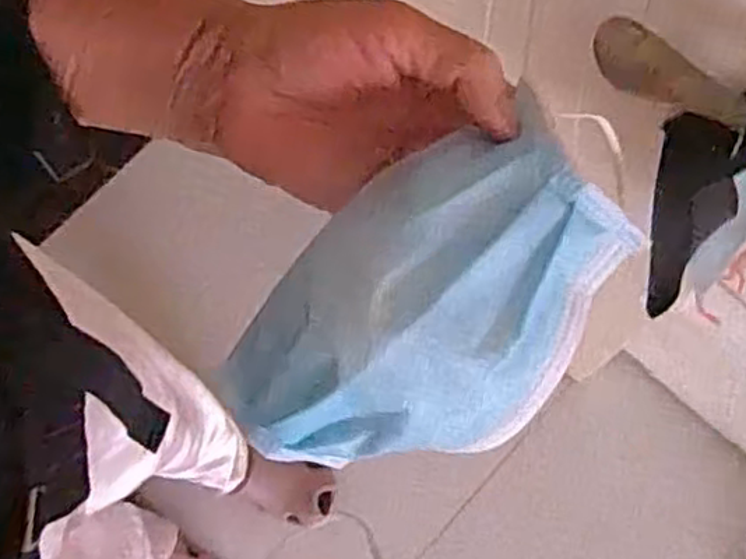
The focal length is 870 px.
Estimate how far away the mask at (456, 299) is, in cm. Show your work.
Endpoints: (254, 449), (598, 187)
Physical span: about 15.2 cm
Apparent span = sqrt((598 - 254)^2 + (449 - 187)^2) = 432 px
Depth = focal length * physical span / apparent span = 870 * 15.2 / 432 = 30.6 cm
